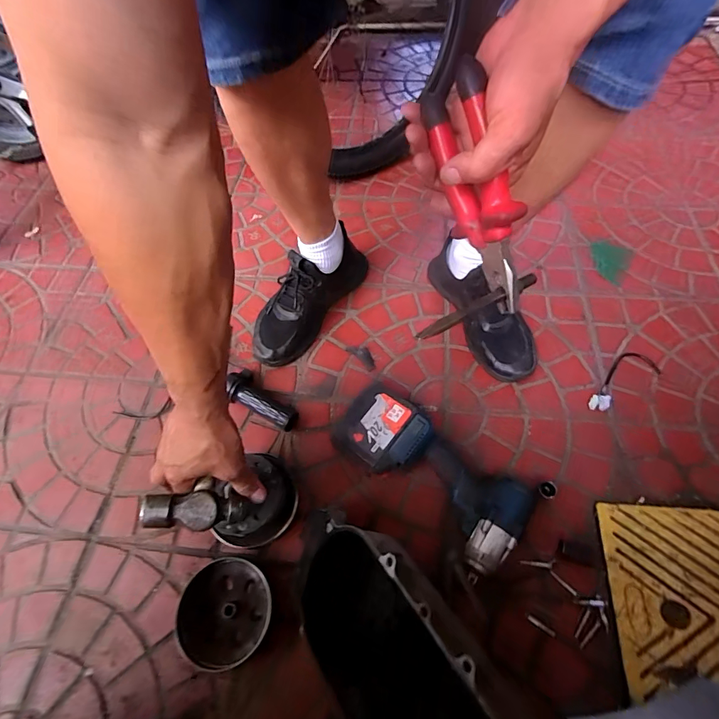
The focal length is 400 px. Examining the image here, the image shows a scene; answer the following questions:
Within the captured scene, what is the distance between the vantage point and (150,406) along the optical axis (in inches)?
26.28

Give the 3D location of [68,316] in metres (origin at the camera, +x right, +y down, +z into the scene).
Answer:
(-0.576, -0.085, 0.784)

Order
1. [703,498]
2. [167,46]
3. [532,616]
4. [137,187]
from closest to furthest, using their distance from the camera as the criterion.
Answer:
[167,46]
[137,187]
[532,616]
[703,498]

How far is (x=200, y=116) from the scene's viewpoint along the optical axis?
22.9cm

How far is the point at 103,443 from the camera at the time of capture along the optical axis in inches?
25.38

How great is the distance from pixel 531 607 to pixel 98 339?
832 mm

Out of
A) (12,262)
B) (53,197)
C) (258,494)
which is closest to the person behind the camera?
(258,494)

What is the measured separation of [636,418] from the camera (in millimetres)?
609

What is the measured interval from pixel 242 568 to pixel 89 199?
1.596ft

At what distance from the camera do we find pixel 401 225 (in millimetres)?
873

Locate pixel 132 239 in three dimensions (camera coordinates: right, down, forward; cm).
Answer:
(-13.8, -7.3, 24.2)

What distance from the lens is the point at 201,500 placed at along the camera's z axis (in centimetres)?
42.5

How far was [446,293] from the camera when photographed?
2.386 ft

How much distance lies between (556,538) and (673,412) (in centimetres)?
28.5

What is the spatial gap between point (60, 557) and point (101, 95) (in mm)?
627

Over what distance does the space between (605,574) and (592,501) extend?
91 millimetres

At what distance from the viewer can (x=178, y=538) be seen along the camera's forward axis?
564mm

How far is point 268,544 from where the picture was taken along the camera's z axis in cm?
54.3

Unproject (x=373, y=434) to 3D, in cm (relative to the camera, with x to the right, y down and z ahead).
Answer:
(2.0, 10.4, 55.0)

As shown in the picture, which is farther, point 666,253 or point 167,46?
point 666,253

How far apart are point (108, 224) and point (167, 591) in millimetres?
509

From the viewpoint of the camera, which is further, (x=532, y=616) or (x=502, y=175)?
(x=532, y=616)

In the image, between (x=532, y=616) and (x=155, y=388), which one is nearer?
(x=532, y=616)
